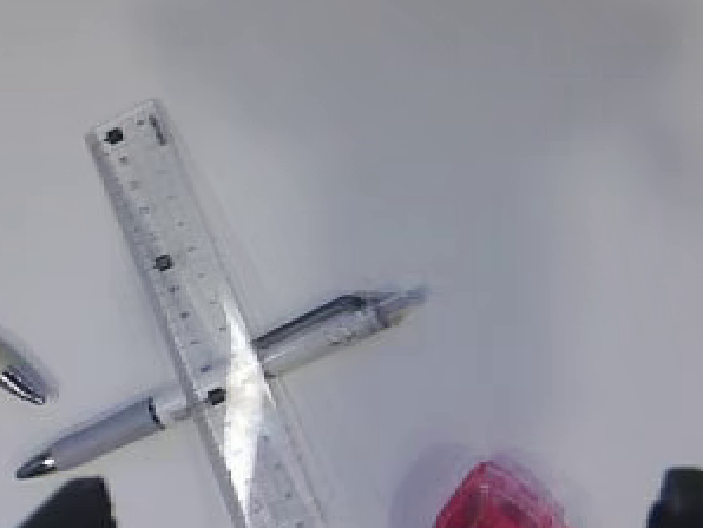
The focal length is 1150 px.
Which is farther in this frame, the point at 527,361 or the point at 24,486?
the point at 24,486

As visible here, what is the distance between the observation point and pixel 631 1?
0.376 metres

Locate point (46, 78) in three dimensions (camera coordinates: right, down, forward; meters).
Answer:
(-0.108, -0.066, 0.415)

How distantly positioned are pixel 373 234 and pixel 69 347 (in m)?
0.114

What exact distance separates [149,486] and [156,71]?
0.144 m

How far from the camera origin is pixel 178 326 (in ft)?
1.304

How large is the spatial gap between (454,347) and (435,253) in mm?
32

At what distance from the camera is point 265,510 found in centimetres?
39.1

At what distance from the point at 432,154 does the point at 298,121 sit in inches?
1.89

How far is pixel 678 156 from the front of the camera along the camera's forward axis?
371 mm

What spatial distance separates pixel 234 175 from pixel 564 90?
0.115m

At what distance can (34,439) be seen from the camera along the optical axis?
1.339 ft

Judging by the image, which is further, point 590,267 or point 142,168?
point 142,168

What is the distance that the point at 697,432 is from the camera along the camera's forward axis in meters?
0.365

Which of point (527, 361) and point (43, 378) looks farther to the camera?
point (43, 378)

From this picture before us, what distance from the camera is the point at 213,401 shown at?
0.389 meters

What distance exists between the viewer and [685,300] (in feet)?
1.207

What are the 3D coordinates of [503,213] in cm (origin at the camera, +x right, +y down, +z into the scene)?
(5.0, -1.7, 38.1)

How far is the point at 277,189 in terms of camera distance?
39.6cm

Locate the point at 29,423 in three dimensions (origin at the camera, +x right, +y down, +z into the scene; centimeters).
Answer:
(-11.2, 5.6, 40.9)

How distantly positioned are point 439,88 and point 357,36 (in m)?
0.034
